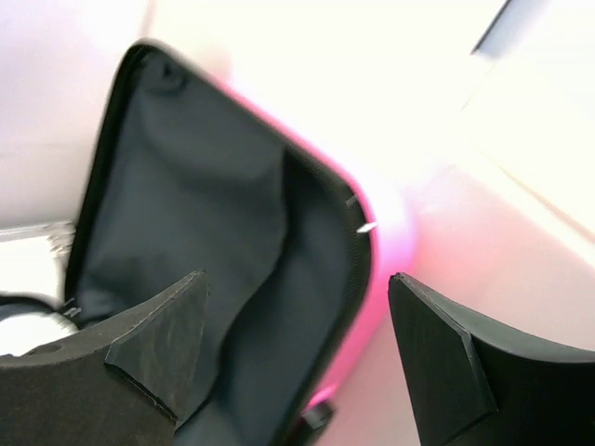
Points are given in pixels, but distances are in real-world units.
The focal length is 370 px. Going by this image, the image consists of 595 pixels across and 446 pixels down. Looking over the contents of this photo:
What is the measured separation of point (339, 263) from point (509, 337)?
0.22 meters

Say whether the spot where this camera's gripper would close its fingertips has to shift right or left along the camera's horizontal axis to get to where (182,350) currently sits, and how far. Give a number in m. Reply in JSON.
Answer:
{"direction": "left", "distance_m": 0.036}

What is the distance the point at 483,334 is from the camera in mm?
83

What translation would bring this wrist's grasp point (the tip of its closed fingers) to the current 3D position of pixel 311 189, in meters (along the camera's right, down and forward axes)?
(0.009, -0.055, 0.166)

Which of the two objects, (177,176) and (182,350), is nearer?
(182,350)

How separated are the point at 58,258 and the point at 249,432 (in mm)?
510

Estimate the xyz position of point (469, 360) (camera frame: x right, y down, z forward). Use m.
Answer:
(0.036, 0.029, 0.079)

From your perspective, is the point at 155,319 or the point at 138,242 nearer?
the point at 155,319

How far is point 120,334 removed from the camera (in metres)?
0.08

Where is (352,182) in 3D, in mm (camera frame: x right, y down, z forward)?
(37, -34, 279)

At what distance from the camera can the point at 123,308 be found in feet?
1.72

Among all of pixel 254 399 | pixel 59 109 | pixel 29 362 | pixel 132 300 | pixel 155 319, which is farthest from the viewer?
pixel 59 109

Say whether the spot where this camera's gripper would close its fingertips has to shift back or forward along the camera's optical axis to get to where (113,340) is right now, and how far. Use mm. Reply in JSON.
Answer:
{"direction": "back", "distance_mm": 68}

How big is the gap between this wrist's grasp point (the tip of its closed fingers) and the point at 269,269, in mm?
218

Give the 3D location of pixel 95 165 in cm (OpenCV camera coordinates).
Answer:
(-27.4, -8.1, 47.6)

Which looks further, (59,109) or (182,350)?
(59,109)

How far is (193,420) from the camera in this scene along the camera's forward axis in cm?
43.9

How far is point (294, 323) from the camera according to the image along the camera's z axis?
346 mm

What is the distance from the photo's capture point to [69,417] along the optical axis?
0.06 meters

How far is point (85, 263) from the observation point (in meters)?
0.53

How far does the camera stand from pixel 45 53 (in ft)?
1.81

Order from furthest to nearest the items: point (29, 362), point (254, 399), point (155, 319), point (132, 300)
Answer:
point (132, 300) → point (254, 399) → point (155, 319) → point (29, 362)

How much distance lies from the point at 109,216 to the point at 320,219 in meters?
0.33

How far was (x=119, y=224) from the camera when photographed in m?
0.48

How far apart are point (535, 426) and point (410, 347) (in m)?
0.06

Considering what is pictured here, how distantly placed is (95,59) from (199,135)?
1.172ft

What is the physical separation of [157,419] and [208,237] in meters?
0.31
